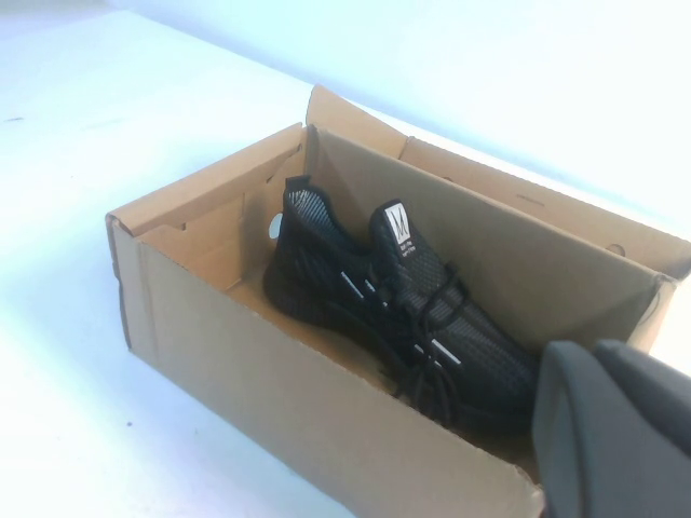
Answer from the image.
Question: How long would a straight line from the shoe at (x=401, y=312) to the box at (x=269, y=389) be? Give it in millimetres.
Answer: 121 millimetres

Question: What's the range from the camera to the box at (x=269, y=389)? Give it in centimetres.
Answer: 40.2 centimetres

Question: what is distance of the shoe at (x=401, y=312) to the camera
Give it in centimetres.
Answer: 47.2 centimetres

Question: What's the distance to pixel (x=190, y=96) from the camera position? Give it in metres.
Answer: 0.886 metres

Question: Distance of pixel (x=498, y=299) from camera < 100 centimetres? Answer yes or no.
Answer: yes

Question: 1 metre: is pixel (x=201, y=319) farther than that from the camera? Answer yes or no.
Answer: no

